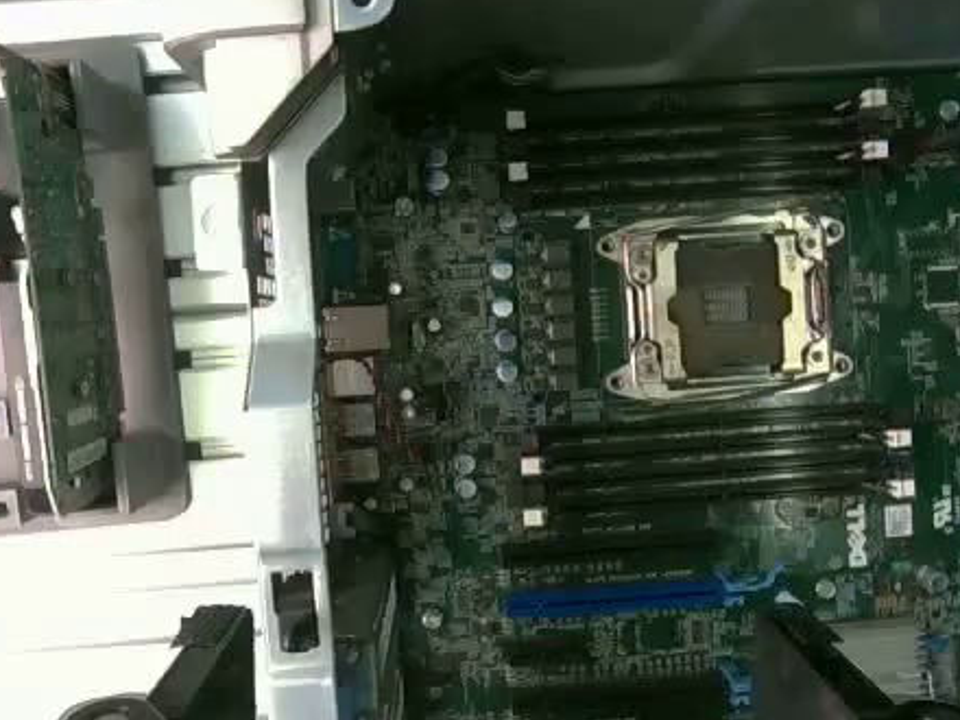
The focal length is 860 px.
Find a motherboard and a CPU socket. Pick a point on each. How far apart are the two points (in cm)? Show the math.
Motherboard: at (686, 358), depth ≈ 35.2 cm
CPU socket: at (729, 321), depth ≈ 35.1 cm
Offset in the image plane ≈ 2.3 cm
Depth offset = 35.2 - 35.1 = 0.1 cm
Straight-line distance = √(offset in the image plane² + depth offset²) = √(2.3² + 0.1²) = 2.3 cm
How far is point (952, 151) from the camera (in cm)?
35.4
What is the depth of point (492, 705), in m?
0.357
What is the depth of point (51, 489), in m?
0.294
